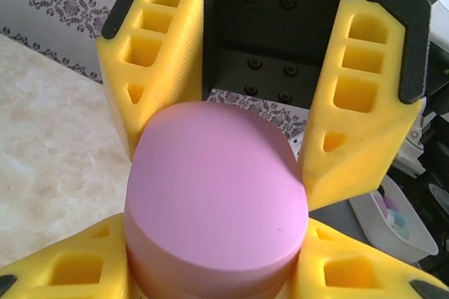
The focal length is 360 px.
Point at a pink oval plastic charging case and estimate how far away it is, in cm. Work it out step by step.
Pixel: (216, 217)
Edge pixels: (124, 212), (307, 212)
Apparent span = 307 − 124 = 183 px
Actual span ≈ 3.8 cm
Depth = focal length × actual span / apparent span = 360 × 3.8 / 183 = 7.5 cm
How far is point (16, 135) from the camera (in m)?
0.47
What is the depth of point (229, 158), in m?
0.08
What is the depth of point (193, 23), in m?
0.12
